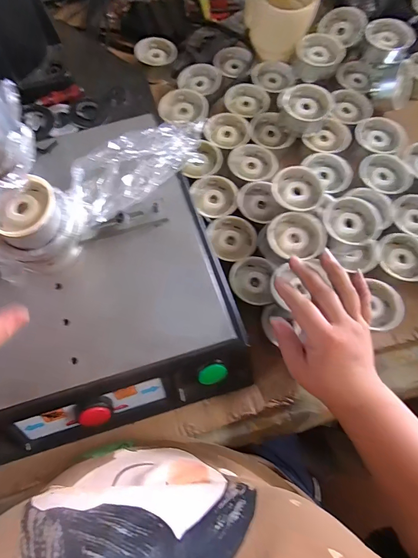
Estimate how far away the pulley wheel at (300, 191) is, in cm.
44.6
